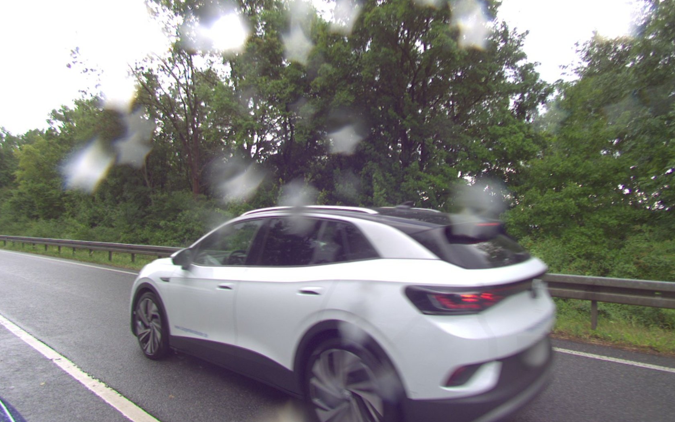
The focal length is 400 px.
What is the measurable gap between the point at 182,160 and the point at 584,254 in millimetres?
24667

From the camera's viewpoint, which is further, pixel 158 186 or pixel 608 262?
pixel 158 186

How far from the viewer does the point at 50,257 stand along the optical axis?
1843cm

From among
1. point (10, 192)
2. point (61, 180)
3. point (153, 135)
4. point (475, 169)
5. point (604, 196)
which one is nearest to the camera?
point (604, 196)

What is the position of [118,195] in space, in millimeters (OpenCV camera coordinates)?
(-13503, -954, 24597)

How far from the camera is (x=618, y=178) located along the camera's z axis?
9.11m

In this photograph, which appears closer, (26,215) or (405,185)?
(405,185)

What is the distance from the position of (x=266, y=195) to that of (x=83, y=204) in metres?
17.2

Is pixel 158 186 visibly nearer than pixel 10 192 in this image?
Yes

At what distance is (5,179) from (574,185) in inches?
2115

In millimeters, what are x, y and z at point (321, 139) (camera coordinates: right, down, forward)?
(-635, -2694, 15688)

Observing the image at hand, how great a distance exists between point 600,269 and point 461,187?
8.95m

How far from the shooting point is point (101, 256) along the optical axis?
18433mm

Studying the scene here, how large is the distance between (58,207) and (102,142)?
13.8 meters

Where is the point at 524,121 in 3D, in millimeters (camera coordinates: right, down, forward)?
(5194, -2407, 11336)

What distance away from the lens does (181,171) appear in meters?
27.2

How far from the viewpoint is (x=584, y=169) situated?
30.7 feet

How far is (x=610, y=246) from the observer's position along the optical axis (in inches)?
72.8

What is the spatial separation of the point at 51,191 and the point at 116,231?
14.7 metres

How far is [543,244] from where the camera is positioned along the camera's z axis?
2030mm

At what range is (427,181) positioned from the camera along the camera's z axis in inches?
450

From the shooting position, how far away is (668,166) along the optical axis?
349 inches

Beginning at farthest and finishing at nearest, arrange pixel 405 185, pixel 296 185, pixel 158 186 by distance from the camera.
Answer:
pixel 158 186, pixel 296 185, pixel 405 185
